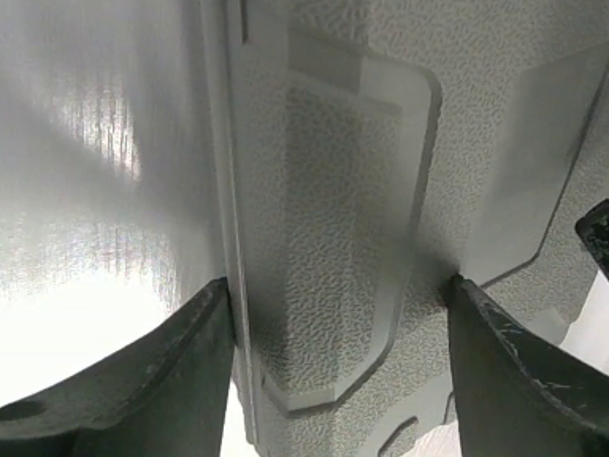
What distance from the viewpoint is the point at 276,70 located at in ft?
0.276

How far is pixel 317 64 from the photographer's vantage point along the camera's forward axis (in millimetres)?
83

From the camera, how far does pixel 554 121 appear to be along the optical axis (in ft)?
0.390

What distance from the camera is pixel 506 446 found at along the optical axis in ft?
0.291

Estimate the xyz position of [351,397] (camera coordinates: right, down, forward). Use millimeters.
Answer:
(10, 37, 138)

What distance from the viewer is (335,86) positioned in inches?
3.39

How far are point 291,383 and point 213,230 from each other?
0.153 ft

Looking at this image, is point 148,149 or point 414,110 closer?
point 414,110

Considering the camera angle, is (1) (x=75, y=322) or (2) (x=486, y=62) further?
(1) (x=75, y=322)

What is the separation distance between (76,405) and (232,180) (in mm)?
42

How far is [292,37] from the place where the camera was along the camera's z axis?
0.080 meters

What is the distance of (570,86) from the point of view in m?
0.115

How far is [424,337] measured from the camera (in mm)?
141

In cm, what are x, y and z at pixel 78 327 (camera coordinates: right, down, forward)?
(-5.3, 2.3, 14.9)

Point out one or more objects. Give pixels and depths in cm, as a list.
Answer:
- case (376,134): 9.4 cm

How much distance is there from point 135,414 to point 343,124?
48mm

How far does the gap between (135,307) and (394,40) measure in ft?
0.326
